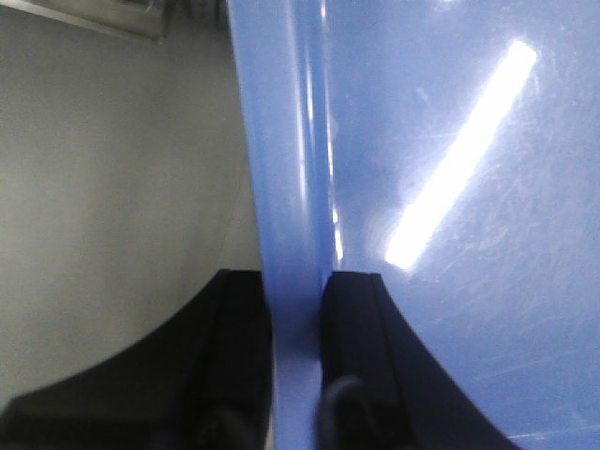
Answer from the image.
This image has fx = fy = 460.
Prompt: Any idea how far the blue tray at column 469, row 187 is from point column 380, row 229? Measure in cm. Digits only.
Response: 3.1

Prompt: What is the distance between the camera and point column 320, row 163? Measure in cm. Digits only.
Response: 15.0

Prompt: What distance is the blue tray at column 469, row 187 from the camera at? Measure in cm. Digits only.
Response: 14.9

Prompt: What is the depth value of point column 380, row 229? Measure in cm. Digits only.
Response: 15.3

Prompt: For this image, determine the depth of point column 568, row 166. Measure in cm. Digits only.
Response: 15.0

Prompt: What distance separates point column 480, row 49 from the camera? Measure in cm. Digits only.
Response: 13.9

